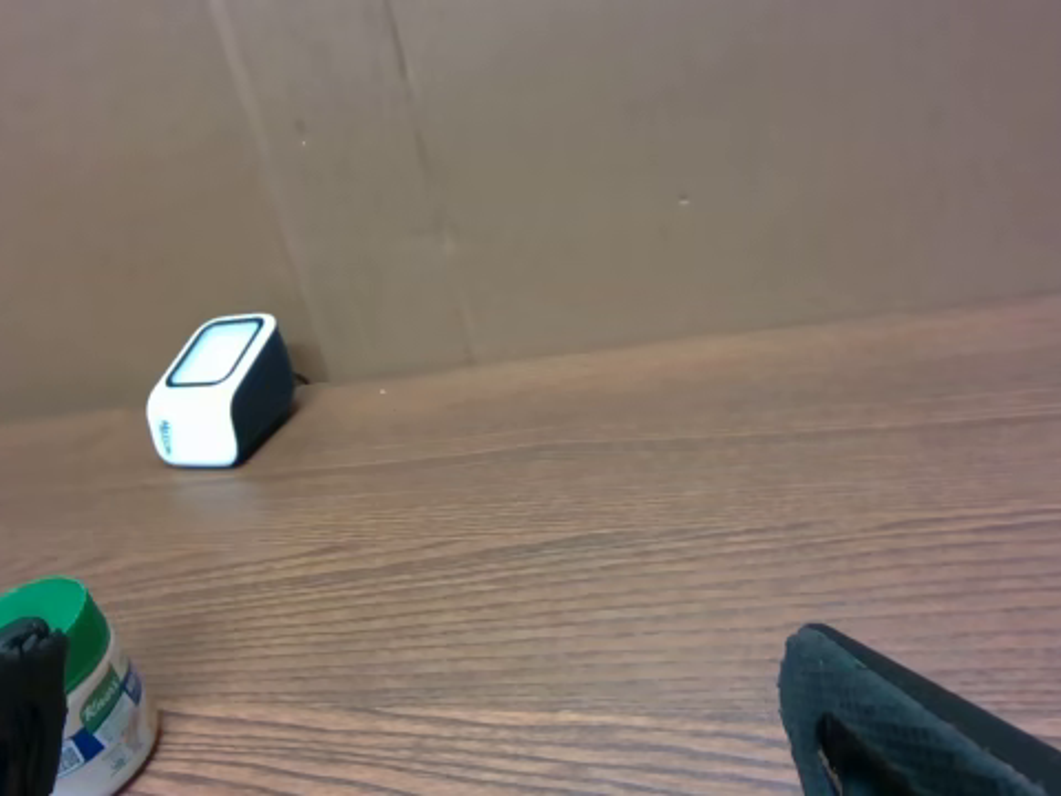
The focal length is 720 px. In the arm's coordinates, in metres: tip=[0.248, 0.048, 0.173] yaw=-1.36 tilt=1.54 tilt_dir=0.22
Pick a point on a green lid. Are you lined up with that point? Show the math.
Green lid: pixel (51, 598)
Spot straight below the gripper: below the picture
Offset right in the picture ≈ -0.201 m
Offset up in the picture ≈ 0.173 m
Picture right, in the arm's axes = (cos(yaw), sin(yaw)) = (cos(-1.36), sin(-1.36)) = (0.209, -0.978)
Picture up, in the arm's axes = (-sin(yaw), cos(yaw)) = (0.978, 0.209)
Move = offset right × picture right + offset up × picture up = -0.201 × (0.209, -0.978) + 0.173 × (0.978, 0.209) = (0.127, 0.233) m
Target = tip + move = (0.248, 0.048) + (0.127, 0.233) = (0.375, 0.281) m
Distance to move = √(0.127² + 0.233²) = 0.265 m
Lined up (within 0.02 m)? 0.265 ≥ 0.02, so no
